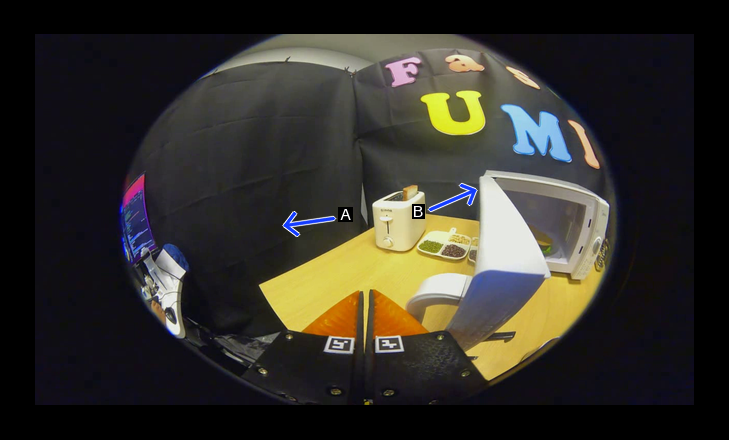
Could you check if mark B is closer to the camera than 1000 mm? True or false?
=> True.
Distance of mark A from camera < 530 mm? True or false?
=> False.
